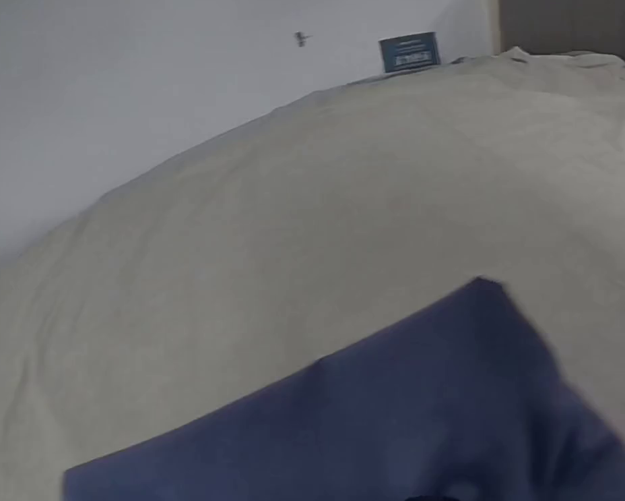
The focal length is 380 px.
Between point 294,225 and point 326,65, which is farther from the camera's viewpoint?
point 326,65

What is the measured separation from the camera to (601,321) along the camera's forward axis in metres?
0.157

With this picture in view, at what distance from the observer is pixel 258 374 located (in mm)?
208

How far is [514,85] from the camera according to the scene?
561mm

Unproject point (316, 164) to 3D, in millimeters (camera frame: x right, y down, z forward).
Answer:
(1, -101, 456)

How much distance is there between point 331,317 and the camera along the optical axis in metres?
0.227

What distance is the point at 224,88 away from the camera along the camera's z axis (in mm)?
1010

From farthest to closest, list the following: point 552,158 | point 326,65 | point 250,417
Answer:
1. point 326,65
2. point 552,158
3. point 250,417

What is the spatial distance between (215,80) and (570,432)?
110.2 cm

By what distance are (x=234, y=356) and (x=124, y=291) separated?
192 millimetres

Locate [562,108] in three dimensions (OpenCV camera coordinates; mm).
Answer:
(314, -213, 423)

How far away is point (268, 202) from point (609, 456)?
366mm

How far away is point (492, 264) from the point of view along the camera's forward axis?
221 mm

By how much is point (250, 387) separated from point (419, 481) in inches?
4.35

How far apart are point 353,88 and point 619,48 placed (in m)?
0.621

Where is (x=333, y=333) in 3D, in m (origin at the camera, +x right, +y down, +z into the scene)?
(0.011, 0.047, 0.216)

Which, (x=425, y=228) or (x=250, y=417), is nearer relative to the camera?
(x=250, y=417)

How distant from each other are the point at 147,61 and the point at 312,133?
2.184ft

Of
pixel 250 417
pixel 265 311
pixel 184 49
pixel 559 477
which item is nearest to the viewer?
pixel 559 477

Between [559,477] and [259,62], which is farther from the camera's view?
[259,62]

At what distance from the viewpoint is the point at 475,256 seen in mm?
232

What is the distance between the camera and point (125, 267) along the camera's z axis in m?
0.404

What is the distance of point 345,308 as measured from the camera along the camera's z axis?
0.755ft
